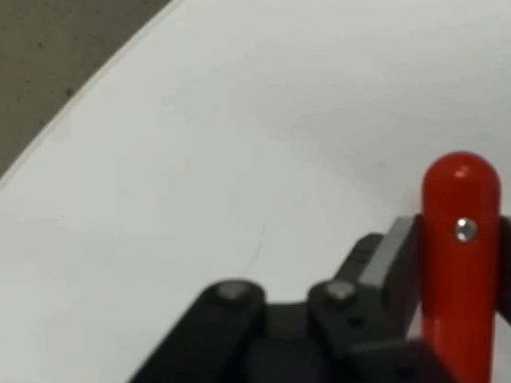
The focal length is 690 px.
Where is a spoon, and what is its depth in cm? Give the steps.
Position in the image: (461, 300)
Edge pixels: (423, 279), (499, 279)
Span in the image = 499 - 423 = 76 px
Physical span ≈ 1.8 cm
Distance from the camera = focal length * physical span / span in the image = 690 * 1.8 / 76 = 16.3 cm
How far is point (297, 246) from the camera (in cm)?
19.2
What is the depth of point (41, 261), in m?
0.20
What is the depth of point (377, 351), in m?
0.10
